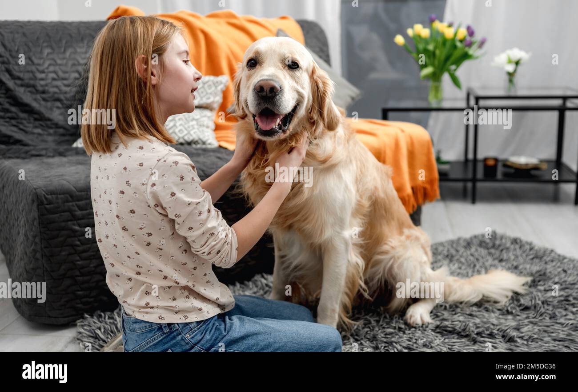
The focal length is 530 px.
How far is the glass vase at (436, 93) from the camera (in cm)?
352.0
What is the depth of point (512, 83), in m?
3.49
